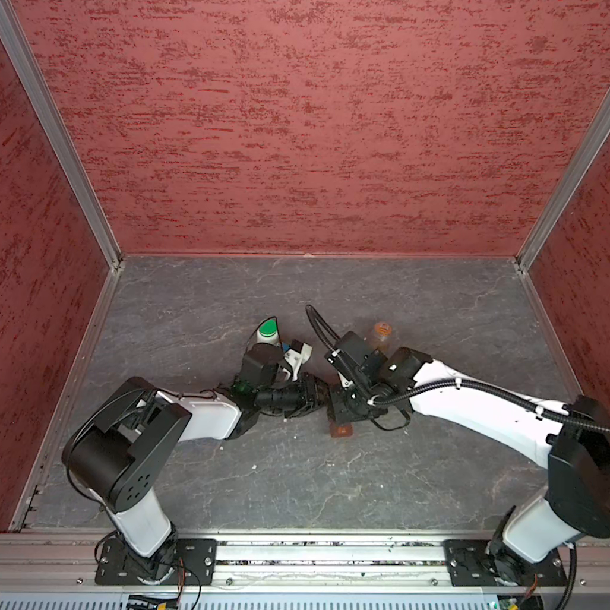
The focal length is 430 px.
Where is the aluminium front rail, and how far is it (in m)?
(6, 563), 0.780 m
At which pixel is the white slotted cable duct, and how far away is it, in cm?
(480, 607), 72.3 cm
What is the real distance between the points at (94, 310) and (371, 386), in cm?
88.5
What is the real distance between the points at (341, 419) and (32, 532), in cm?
62.5
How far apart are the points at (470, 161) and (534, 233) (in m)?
0.320
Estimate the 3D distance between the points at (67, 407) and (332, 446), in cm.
61.4
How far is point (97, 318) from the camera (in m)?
1.169
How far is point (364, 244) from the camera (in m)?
1.239
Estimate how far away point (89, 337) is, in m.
1.126
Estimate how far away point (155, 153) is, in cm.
101.9
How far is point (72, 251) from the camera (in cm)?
106.1
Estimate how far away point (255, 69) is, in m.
0.856
